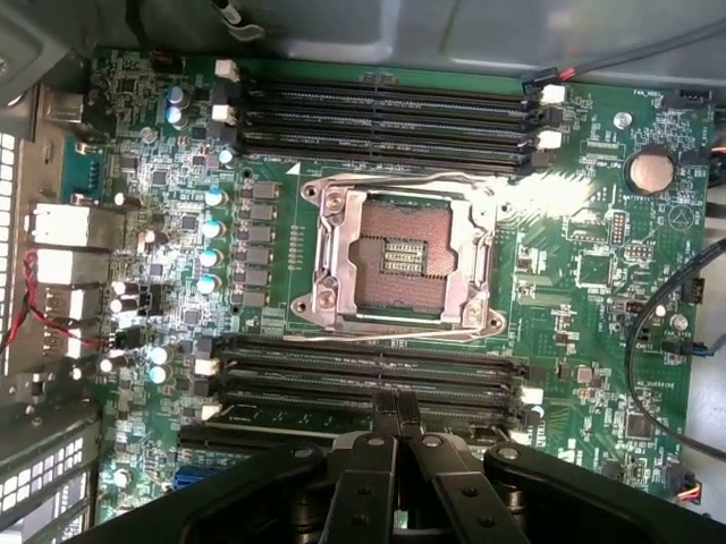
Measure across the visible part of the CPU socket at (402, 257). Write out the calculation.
Actual size ≈ 8.2 cm
Edges: (315, 257), (491, 257)
Size in pixels = 491 - 315 = 176 px
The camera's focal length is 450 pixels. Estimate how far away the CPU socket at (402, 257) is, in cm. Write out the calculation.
Depth = focal length × actual size / size in pixels = 450 × 8.2 / 176 = 21.0 cm
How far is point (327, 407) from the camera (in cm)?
21.4
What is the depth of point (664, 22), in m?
0.162
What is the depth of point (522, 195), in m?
0.212
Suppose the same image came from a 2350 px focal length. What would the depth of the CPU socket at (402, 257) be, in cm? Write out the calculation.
Depth = focal length × actual size / size in pixels = 2350 × 8.2 / 176 = 109.5 cm
